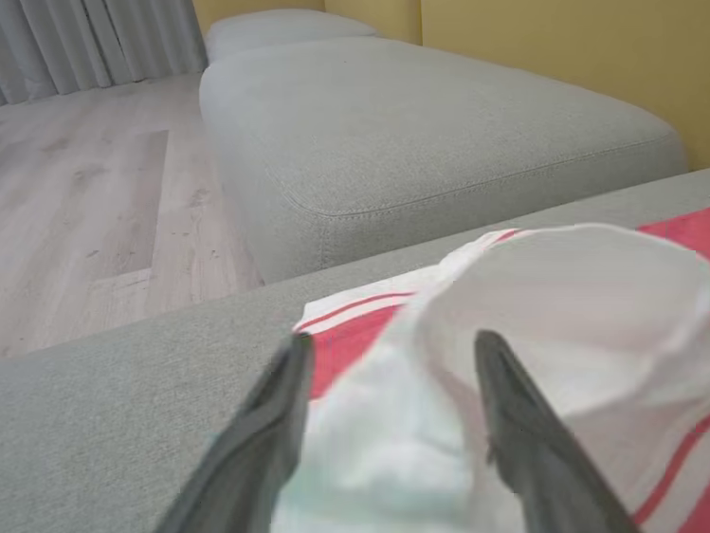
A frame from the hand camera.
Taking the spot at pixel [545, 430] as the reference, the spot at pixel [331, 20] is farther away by 177.7 cm.
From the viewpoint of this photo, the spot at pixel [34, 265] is 118.0 cm away.
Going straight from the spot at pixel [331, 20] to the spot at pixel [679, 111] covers 150.7 cm.
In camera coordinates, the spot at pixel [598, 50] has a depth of 77.5 cm.
